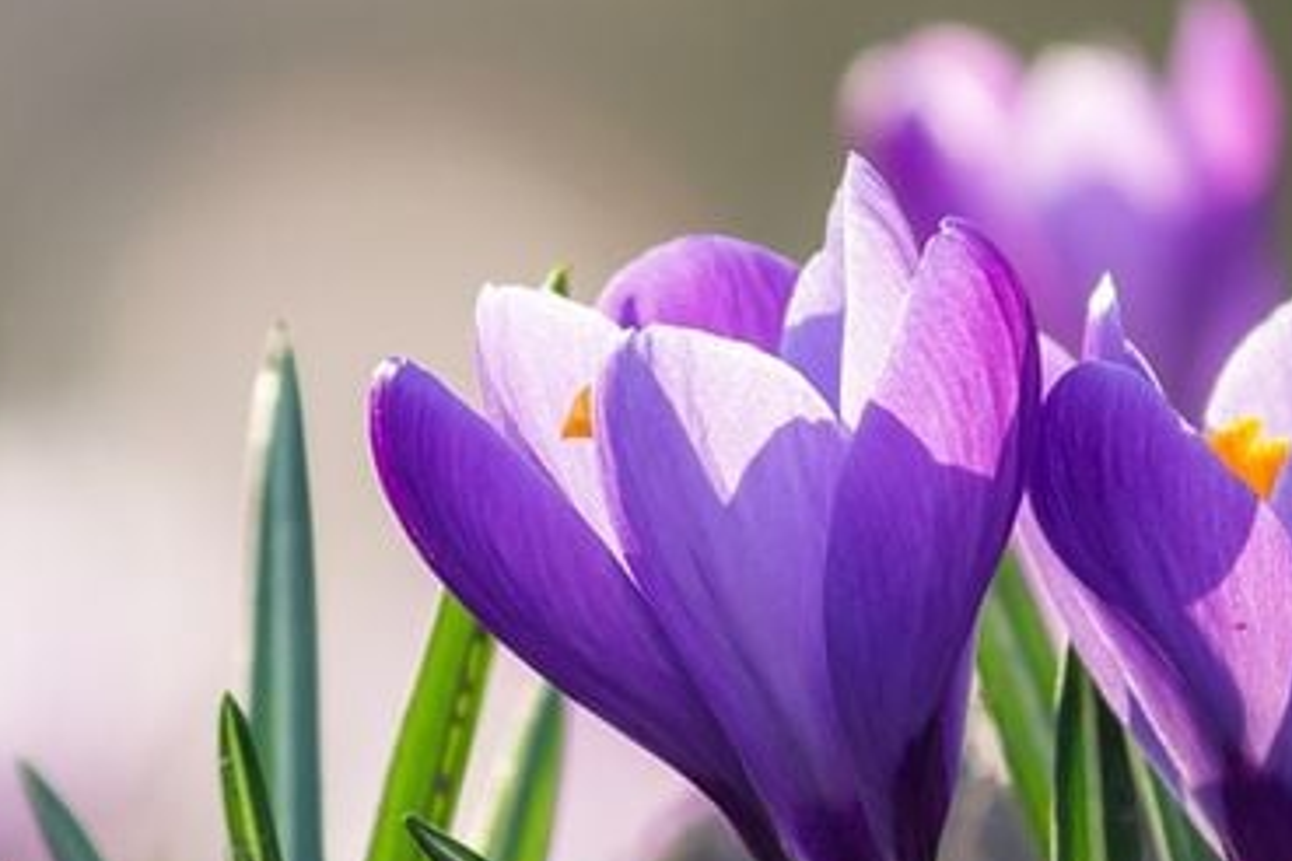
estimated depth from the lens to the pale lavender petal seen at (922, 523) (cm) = 37.5
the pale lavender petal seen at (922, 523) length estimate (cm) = 3.9
